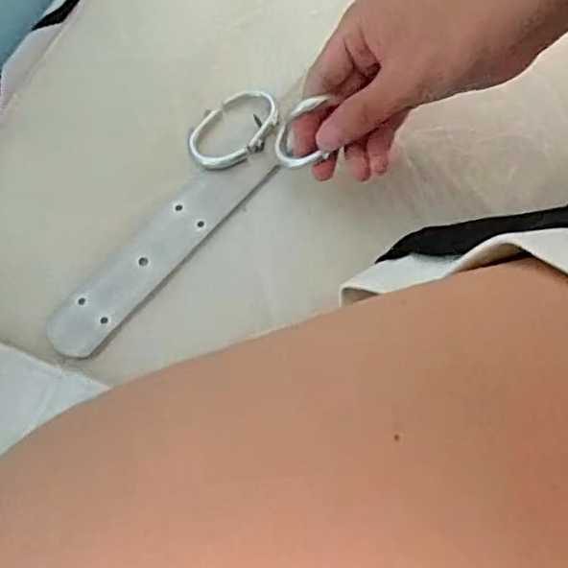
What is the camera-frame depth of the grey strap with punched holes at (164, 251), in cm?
33.0
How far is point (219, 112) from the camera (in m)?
0.353
